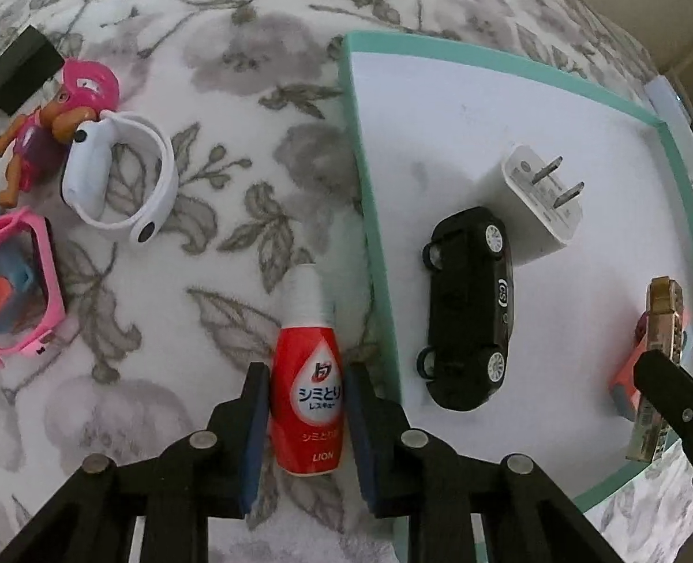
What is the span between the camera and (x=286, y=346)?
0.388 feet

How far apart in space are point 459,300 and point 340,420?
2.32 inches

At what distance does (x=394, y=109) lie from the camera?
0.16m

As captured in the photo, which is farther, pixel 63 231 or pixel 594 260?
pixel 594 260

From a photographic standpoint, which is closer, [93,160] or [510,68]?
[93,160]

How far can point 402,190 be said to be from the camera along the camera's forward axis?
0.15 meters

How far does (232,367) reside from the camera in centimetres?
12.8

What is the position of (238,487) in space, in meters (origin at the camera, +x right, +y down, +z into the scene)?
(-0.022, 0.045, 0.065)

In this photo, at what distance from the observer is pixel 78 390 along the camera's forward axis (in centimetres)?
11.2

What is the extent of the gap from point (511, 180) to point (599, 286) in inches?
4.18

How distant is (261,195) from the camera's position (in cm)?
14.3

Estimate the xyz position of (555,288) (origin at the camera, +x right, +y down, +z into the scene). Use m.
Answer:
(0.107, 0.003, 0.158)

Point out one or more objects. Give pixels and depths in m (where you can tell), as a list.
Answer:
- floral cloth [218,31]: 0.148 m
- black adapter [19,68]
- white cap [307,298]: 0.128 m
- pink helmet [102,89]: 0.114 m

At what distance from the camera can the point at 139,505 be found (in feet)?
0.19

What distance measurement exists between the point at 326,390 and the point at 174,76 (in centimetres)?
16.9

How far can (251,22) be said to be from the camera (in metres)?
0.15

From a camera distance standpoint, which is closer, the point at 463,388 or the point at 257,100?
the point at 463,388

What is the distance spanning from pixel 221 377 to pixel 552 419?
0.16 metres
